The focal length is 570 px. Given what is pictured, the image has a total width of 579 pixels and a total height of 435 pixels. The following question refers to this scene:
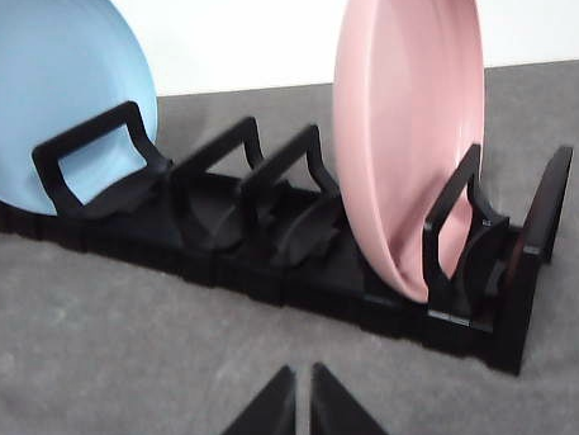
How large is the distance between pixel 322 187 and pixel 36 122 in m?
0.225

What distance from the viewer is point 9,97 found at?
0.436 m

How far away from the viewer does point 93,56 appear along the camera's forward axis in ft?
1.595

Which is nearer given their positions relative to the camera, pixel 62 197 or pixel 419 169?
pixel 419 169

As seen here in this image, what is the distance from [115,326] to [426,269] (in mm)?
190

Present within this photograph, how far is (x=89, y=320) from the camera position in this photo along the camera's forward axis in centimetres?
35.7

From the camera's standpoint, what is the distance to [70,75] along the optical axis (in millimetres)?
472

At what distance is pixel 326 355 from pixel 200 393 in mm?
70

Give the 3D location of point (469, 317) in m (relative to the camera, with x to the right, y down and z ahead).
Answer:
(0.094, 0.052, 0.295)

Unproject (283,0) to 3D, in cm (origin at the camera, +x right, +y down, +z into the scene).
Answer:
(-0.7, -24.5, 66.5)

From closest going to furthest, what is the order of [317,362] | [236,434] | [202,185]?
[236,434] → [317,362] → [202,185]

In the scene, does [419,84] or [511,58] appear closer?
[419,84]

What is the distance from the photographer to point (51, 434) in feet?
0.928

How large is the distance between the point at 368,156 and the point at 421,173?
5.92 inches

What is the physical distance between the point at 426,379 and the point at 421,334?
2.7cm

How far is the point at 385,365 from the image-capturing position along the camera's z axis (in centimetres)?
30.2

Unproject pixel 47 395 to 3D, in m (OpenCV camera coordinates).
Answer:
(-0.129, 0.095, 0.306)

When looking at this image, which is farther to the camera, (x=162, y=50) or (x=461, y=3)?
(x=162, y=50)

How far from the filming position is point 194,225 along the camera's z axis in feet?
1.224

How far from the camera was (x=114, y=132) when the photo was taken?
47.9 centimetres

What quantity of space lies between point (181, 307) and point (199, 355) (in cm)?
4.7

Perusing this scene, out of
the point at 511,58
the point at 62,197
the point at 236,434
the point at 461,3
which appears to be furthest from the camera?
the point at 511,58

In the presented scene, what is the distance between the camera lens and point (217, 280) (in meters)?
0.371
